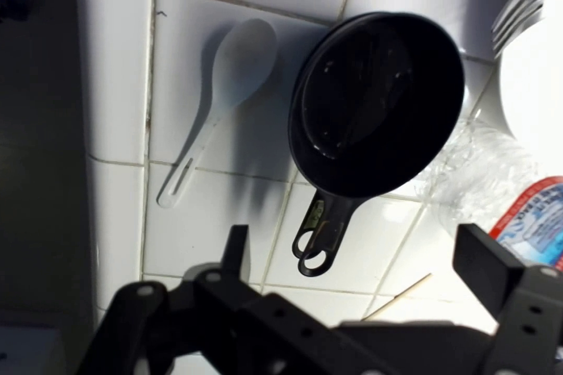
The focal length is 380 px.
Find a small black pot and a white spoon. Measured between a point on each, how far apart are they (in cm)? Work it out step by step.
Small black pot: at (380, 85), depth ≈ 24.3 cm
White spoon: at (246, 52), depth ≈ 22.3 cm
Gap across the image ≈ 8.5 cm
Depth gap = 24.3 − 22.3 = 2.0 cm
Straight-line distance = √(gap across the image² + depth gap²) = √(8.5² + 2.0²) = 8.7 cm
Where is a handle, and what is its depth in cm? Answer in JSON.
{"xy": [332, 209], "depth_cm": 23.2}
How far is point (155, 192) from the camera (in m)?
0.278
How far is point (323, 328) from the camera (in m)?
0.086
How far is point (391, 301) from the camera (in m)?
0.378
